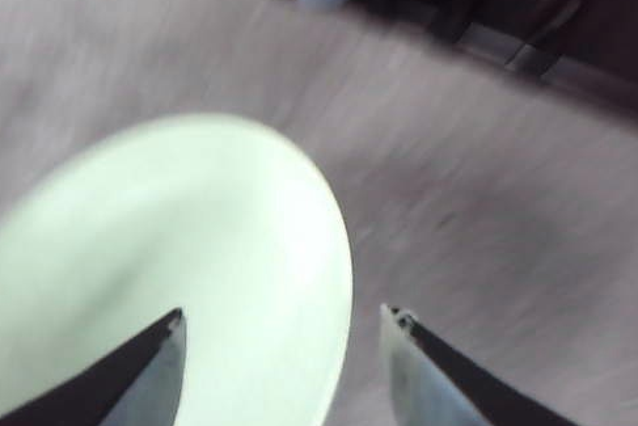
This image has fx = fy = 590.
the green plate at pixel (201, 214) ahead of fingertips along the gripper's pointing direction: 0.178 metres
the green plate lateral offset from jaws: left 0.050 metres
